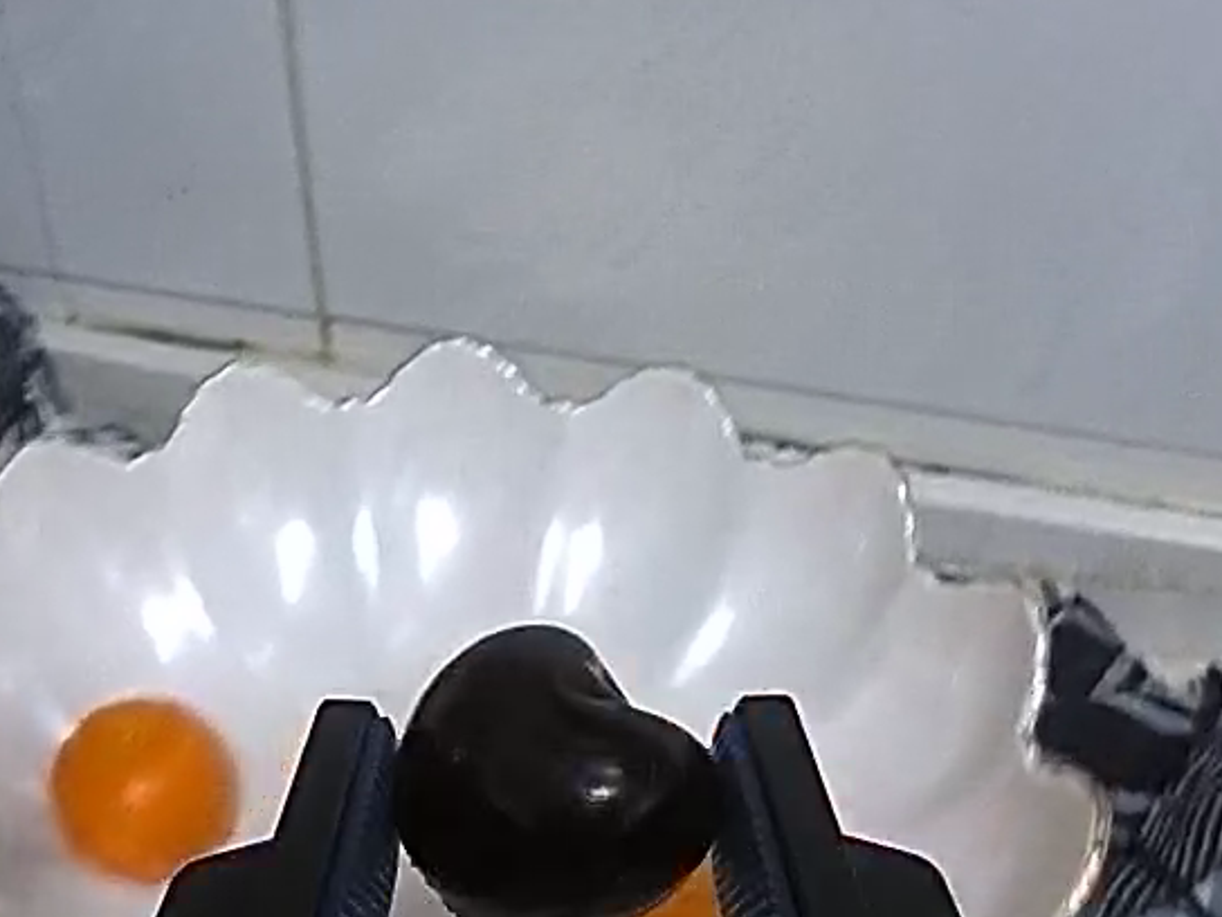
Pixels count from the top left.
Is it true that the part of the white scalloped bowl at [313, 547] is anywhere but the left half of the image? no
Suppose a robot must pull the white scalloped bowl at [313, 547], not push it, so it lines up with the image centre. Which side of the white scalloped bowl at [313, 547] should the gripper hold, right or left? right
